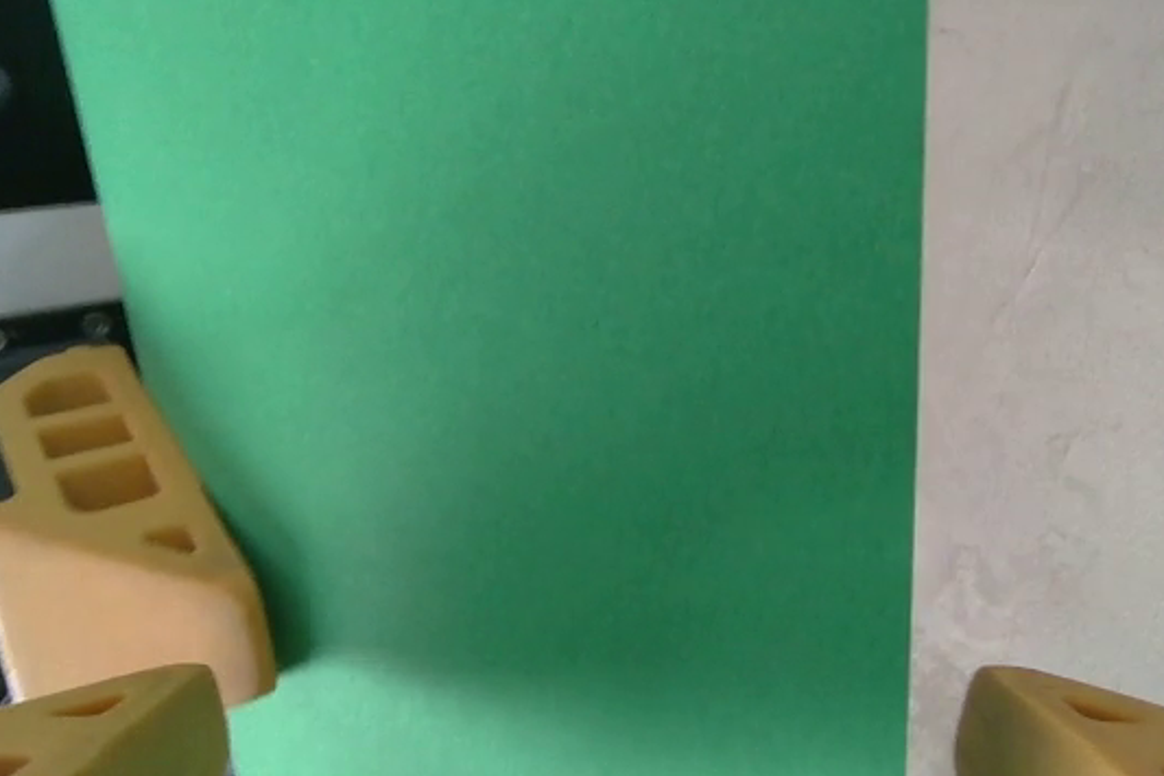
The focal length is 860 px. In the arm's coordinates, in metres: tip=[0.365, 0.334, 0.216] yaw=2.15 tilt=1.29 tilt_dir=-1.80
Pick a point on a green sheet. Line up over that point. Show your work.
Green sheet: at (509, 184)
Where the gripper would land: (590, 703)
Error right in the image ≈ 0.027 m, after correcting for the viewing angle (in raw pixels, the point is left of the landing spot)
Error up in the image ≈ 0.045 m
Image right, in the arm's axes = (cos(yaw), sin(yaw)) = (cos(2.15), sin(2.15)) = (-0.547, 0.837)
Image up, in the arm's axes = (-sin(yaw), cos(yaw)) = (-0.837, -0.547)
Move = error right × image right + error up × image up = 0.027 × (-0.547, 0.837) + 0.045 × (-0.837, -0.547) = (-0.052, -0.002) m
Goal = tip + move = (0.365, 0.334) + (-0.052, -0.002) = (0.313, 0.332) m
Distance to move = √((-0.052)² + (-0.002)²) = 0.052 m
Lined up to begin with (within 0.02 m)? 0.052 ≥ 0.02, so no
